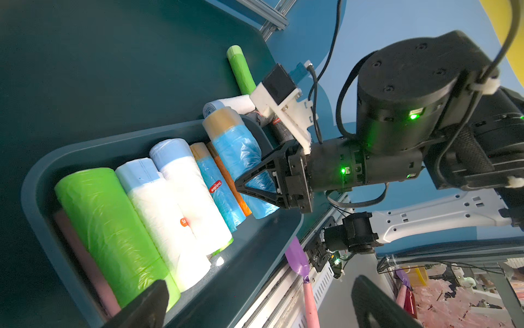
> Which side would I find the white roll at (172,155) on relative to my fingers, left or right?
left
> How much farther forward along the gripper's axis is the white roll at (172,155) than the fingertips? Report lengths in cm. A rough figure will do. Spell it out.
fifteen centimetres
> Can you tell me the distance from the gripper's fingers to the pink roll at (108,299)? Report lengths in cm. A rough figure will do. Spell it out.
seventeen centimetres
